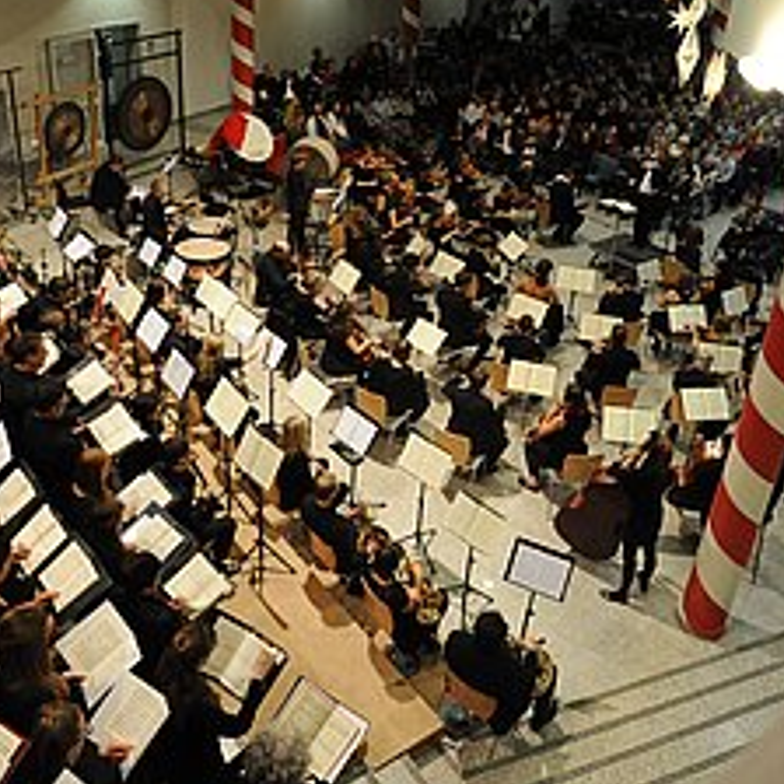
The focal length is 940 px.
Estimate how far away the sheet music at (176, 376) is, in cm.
726.2
